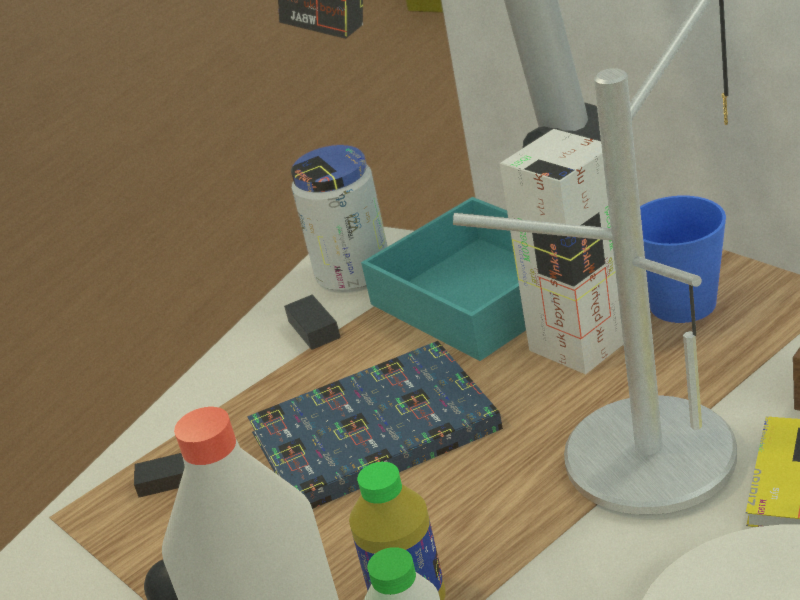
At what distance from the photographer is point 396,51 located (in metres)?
4.03

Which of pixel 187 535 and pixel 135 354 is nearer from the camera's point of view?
pixel 187 535

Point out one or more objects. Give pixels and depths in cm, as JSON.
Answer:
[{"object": "bin", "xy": [454, 277], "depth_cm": 136.7}, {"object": "jar", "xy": [338, 214], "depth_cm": 133.5}]

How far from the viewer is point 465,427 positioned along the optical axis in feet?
3.72

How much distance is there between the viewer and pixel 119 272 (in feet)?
10.43

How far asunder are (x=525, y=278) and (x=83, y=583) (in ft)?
1.52

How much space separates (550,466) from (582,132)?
377mm

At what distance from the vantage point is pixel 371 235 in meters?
1.36

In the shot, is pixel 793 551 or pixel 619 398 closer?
pixel 793 551

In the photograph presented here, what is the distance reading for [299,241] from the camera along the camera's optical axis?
314.6 centimetres

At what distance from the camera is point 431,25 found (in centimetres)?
415.4

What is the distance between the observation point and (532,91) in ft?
4.28

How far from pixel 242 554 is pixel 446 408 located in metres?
0.47

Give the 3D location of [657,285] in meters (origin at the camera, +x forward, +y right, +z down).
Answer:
(1.215, 0.237, -0.013)

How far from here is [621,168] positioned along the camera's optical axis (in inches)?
36.49

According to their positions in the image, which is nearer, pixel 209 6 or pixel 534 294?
pixel 534 294

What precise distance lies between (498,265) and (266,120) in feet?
8.19

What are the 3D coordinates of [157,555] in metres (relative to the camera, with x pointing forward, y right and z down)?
(1.095, -0.201, 0.212)
